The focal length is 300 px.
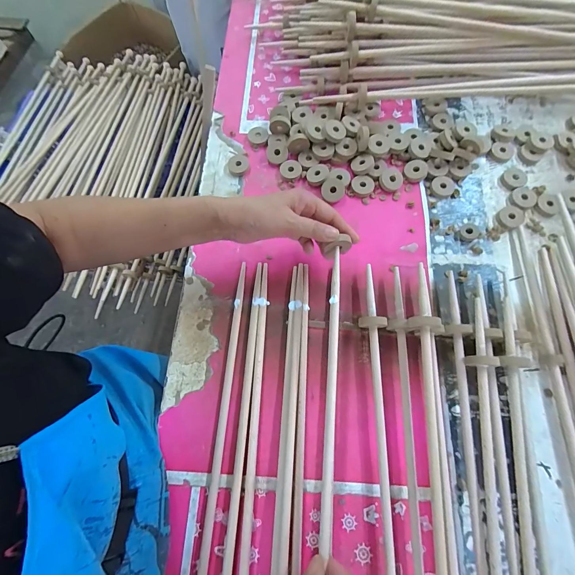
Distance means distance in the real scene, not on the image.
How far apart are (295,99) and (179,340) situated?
440 mm

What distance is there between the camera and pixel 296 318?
40.1 centimetres

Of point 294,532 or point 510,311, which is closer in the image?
point 294,532

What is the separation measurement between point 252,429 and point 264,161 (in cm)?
39.9

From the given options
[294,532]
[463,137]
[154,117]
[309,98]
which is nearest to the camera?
[294,532]

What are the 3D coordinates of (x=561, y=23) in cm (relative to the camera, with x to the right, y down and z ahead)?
(44.9, -43.3, 49.4)

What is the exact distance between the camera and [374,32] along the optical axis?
475 mm

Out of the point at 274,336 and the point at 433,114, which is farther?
the point at 433,114

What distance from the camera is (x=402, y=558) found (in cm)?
32.4

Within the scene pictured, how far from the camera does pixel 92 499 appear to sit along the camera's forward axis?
224 mm

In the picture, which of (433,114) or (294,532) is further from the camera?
(433,114)

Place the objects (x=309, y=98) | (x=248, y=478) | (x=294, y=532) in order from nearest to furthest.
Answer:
(x=294, y=532) → (x=248, y=478) → (x=309, y=98)

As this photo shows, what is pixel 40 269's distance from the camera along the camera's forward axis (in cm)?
26.0

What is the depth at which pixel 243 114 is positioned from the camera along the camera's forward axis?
1.709 ft

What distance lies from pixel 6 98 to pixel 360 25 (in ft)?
6.01

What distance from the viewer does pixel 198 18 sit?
0.73m

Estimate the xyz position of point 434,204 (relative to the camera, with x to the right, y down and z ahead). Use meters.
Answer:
(0.224, -0.126, 0.459)

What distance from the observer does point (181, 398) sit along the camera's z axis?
1.255ft

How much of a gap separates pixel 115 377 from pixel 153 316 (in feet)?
2.47

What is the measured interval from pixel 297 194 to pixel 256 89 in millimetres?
314

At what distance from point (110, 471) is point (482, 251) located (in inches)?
20.03

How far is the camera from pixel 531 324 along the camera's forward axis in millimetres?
402

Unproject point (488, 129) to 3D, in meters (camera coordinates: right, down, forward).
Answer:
(0.332, -0.262, 0.499)
